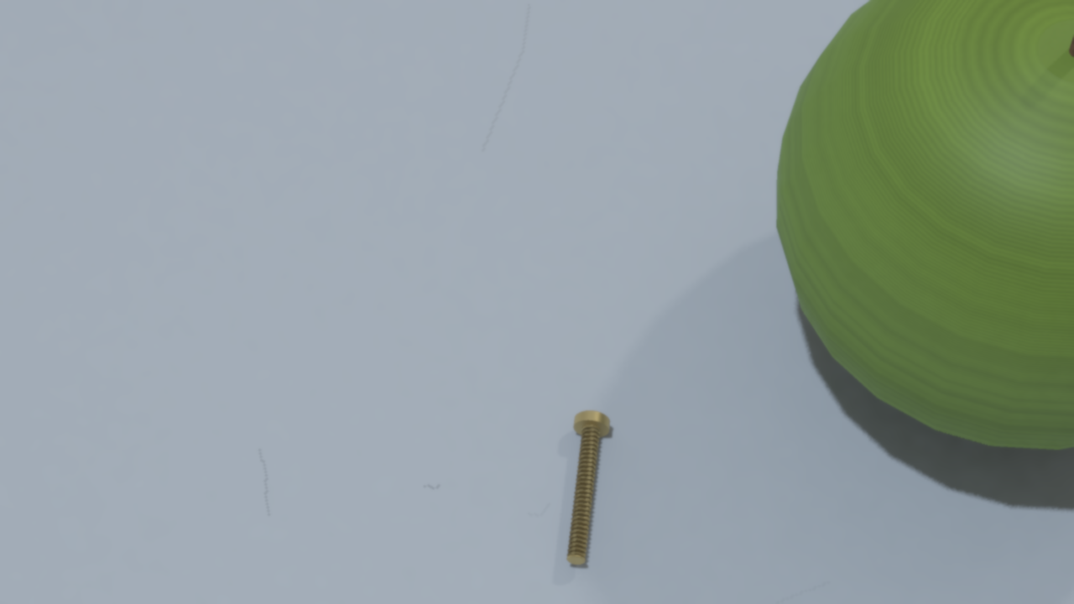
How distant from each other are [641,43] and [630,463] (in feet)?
0.27

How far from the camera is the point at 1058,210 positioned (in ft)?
1.05

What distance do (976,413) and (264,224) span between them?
12.6cm

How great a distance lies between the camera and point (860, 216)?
0.33 meters

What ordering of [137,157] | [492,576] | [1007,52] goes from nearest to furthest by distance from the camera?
[1007,52] < [492,576] < [137,157]

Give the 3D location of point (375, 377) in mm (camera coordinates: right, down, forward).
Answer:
(-26, 12, 380)

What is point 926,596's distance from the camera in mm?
360

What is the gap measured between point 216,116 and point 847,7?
113mm

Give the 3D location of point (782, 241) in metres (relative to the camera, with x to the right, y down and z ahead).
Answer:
(0.037, -0.009, 0.356)

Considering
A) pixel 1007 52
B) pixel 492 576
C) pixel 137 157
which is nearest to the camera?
pixel 1007 52

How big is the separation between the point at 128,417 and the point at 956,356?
0.13 m

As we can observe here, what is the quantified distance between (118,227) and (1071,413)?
160 millimetres

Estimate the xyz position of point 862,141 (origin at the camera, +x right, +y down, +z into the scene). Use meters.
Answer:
(0.046, -0.023, 0.332)

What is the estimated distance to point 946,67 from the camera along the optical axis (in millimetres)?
328

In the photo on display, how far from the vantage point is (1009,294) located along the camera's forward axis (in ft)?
1.06

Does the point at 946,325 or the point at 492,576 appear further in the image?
the point at 492,576

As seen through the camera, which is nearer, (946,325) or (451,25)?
(946,325)

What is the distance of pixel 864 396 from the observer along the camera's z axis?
37.8 cm

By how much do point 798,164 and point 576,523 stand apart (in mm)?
65

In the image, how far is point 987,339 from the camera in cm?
32.7

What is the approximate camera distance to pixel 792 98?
16.11 inches

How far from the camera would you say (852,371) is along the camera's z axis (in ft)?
1.16

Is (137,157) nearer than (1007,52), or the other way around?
(1007,52)
